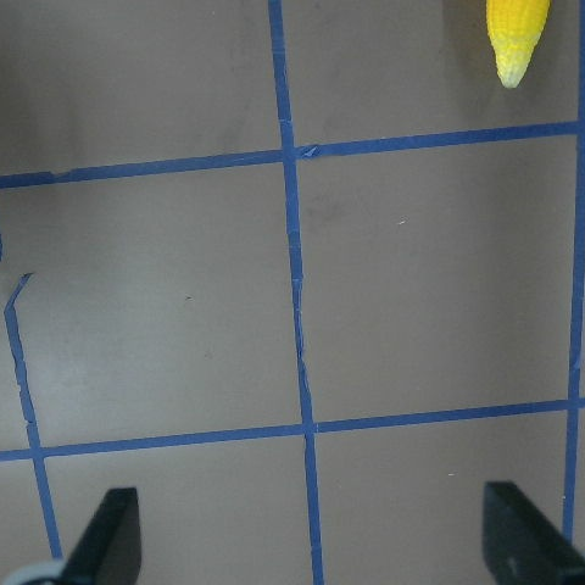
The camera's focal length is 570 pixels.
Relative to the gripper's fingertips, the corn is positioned 16 cm right, 22 cm up and 26 cm forward.
